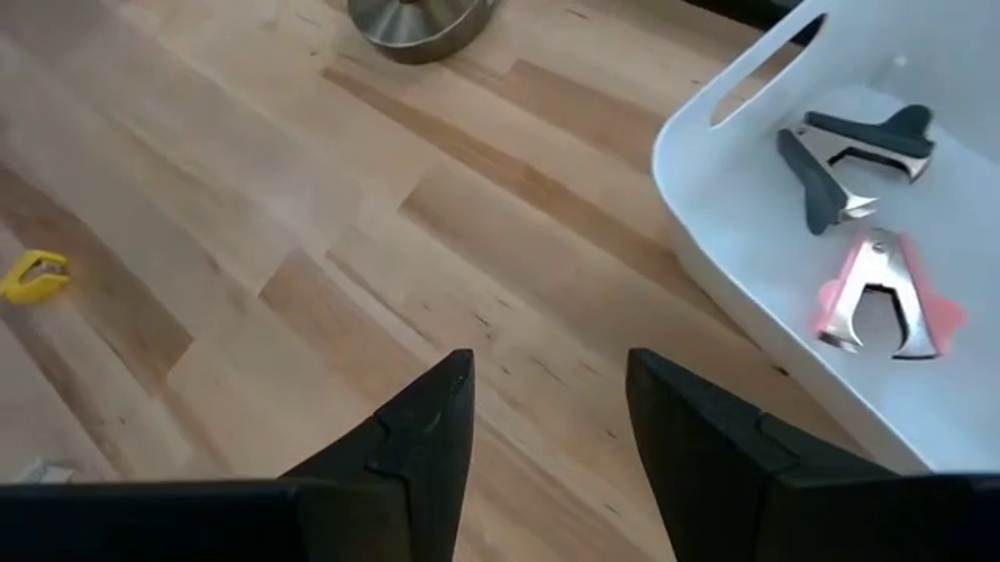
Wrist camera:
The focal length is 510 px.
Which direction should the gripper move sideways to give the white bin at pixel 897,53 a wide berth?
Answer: Left.
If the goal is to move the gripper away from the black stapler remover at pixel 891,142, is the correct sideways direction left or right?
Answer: Left.
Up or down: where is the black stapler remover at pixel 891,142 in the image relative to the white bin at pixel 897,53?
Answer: Down.
